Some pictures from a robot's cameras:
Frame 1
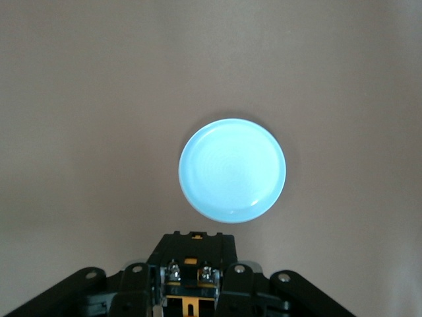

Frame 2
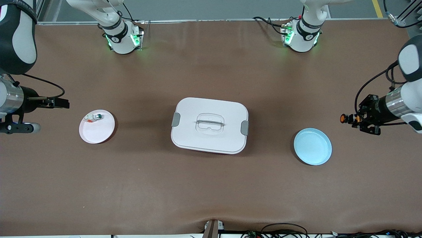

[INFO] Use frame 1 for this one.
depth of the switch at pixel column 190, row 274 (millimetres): 115
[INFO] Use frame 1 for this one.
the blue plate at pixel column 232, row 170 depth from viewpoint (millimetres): 460
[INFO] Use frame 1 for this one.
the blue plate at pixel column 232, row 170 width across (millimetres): 186
